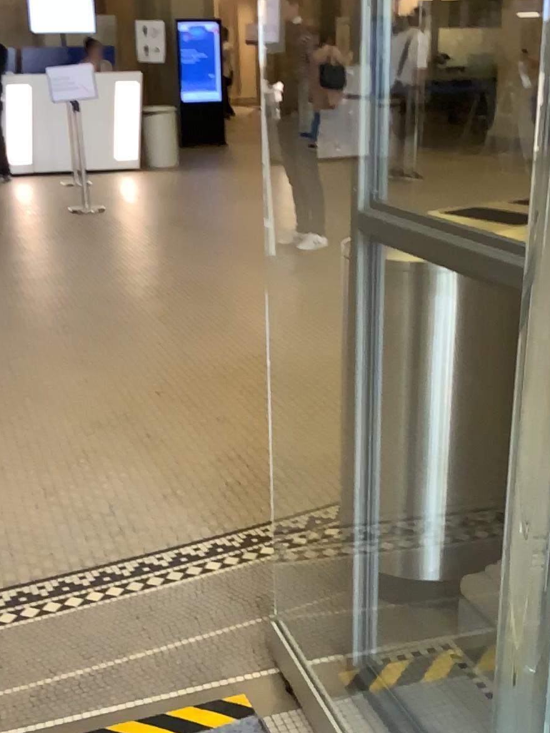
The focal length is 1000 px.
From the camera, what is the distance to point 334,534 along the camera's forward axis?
321 centimetres

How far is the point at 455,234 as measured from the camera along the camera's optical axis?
1.76 m

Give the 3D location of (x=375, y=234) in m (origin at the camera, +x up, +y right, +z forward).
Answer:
(0.26, 0.20, 2.03)

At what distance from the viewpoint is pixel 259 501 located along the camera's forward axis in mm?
3437

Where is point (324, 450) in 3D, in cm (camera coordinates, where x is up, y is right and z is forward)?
(-33, 19, 385)

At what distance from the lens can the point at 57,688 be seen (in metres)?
2.42

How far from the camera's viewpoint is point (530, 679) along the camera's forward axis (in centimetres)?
120

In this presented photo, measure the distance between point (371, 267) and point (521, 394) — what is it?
3.42 feet

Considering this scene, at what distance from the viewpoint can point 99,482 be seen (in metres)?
3.61

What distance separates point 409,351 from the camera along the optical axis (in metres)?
2.47

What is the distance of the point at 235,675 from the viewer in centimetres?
247

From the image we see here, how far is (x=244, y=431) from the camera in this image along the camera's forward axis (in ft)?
13.3

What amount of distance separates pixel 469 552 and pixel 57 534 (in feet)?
4.45

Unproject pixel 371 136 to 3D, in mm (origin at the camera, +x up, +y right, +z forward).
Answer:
(470, 198, 2084)
